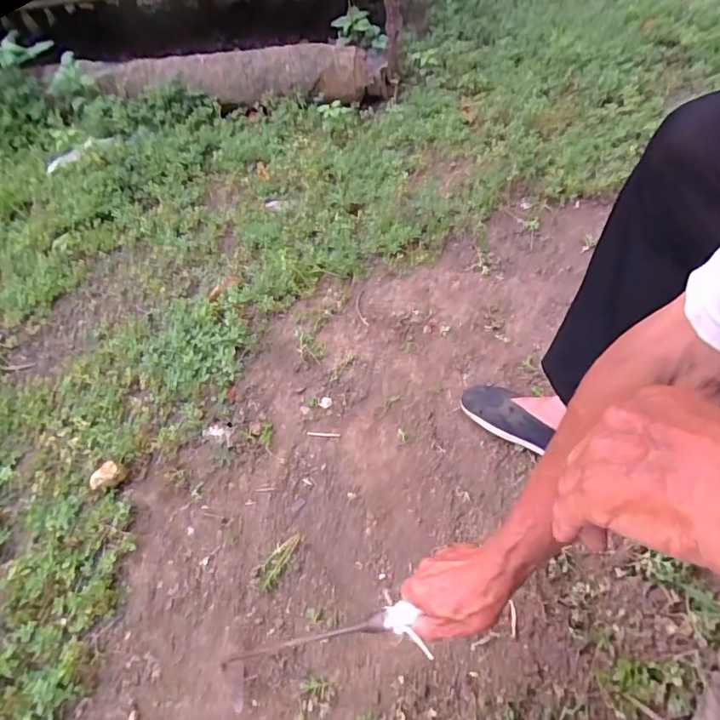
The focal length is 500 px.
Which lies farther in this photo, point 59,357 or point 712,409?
point 59,357

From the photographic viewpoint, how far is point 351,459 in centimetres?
80.7

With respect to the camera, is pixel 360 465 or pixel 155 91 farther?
pixel 155 91

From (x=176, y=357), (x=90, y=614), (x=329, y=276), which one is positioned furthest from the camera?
(x=329, y=276)

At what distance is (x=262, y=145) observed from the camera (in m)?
1.46

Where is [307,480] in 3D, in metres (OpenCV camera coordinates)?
(-0.084, 0.192, 0.792)

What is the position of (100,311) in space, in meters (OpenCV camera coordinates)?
(-0.576, -0.109, 1.103)

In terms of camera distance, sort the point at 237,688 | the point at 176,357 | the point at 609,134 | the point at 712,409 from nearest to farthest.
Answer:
the point at 712,409 → the point at 237,688 → the point at 176,357 → the point at 609,134

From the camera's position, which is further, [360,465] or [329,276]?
[329,276]

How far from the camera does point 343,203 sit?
1204 mm

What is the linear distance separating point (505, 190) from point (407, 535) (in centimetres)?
89.0

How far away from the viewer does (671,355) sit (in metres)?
0.30

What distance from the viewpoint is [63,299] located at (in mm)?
1139

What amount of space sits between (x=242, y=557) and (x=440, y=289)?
63.1cm

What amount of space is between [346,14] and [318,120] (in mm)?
414

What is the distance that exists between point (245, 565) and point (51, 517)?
0.32 metres

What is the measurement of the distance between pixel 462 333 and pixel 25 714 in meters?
0.84

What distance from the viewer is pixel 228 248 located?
1194mm

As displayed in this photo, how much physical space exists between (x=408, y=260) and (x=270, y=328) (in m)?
0.34

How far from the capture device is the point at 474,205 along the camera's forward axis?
3.906 ft

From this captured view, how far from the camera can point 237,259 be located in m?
1.17

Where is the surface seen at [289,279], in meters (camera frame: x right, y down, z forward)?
(-0.148, -0.169, 1.046)

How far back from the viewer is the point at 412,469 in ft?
2.56
